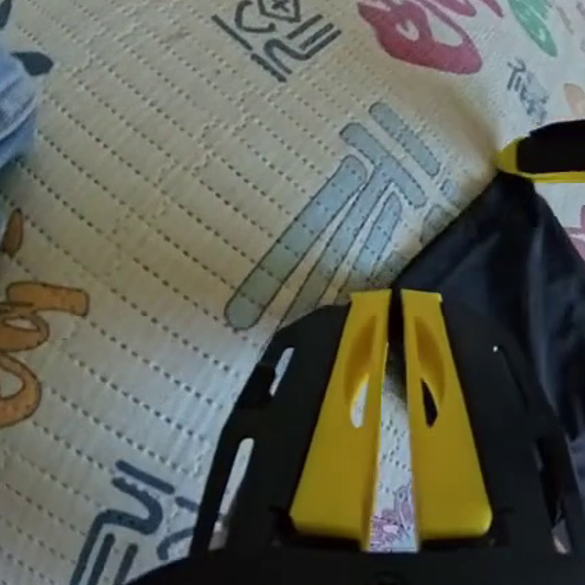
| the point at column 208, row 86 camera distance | 188 mm. |
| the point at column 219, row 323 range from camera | 173 mm. |
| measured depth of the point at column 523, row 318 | 231 mm. |
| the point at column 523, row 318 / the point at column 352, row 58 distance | 211 mm. |
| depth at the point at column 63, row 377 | 146 mm. |
